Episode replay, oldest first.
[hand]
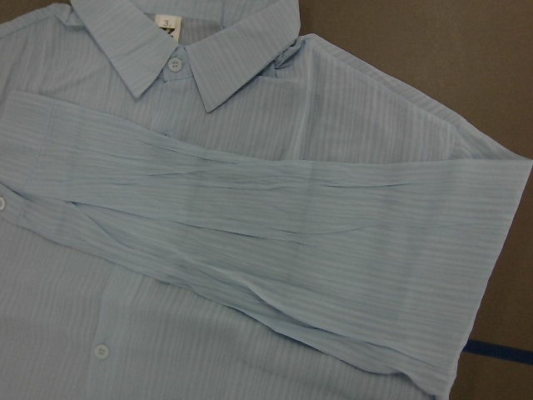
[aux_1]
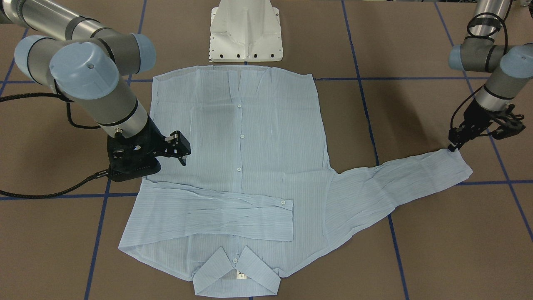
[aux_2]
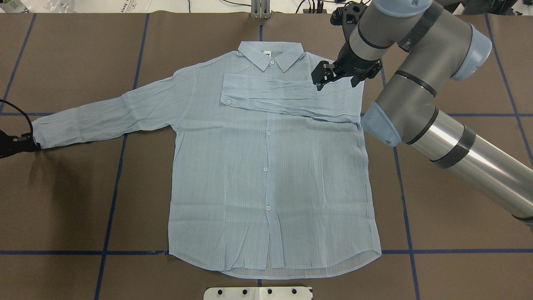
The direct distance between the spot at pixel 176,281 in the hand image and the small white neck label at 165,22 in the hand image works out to 23 cm.
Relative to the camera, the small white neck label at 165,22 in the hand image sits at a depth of 35 cm.
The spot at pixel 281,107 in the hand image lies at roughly 33 cm from the camera.
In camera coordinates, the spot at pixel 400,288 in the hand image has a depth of 30 cm.
